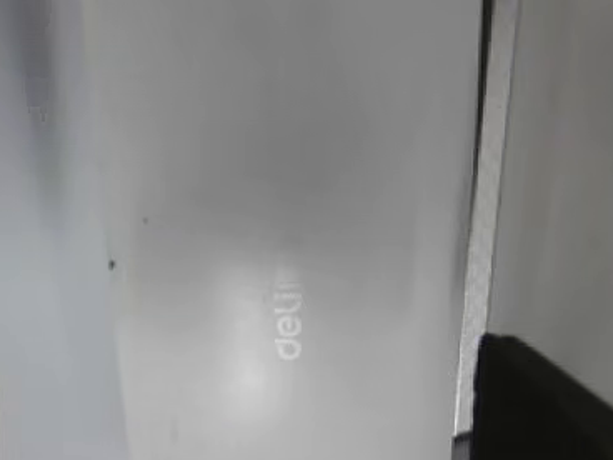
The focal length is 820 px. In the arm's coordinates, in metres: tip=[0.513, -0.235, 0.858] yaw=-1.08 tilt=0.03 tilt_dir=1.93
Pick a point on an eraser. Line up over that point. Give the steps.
Eraser: pixel (285, 205)
Spot straight below the gripper: (231, 320)
Error right in the picture ≈ 0.009 m
Error up in the picture ≈ 0.021 m
Picture right, in the arm's axes = (cos(yaw), sin(yaw)) = (cos(-1.08), sin(-1.08)) = (0.471, -0.882)
Picture up, in the arm's axes = (-sin(yaw), cos(yaw)) = (0.882, 0.471)
Move = error right × picture right + error up × picture up = 0.009 × (0.471, -0.882) + 0.021 × (0.882, 0.471) = (0.023, 0.002) m
Goal = tip + move = (0.513, -0.235) + (0.023, 0.002) = (0.536, -0.233) m
Distance to move = √(0.023² + 0.002²) = 0.023 m
Lined up already (within 0.02 m)? 0.023 ≥ 0.02, so no
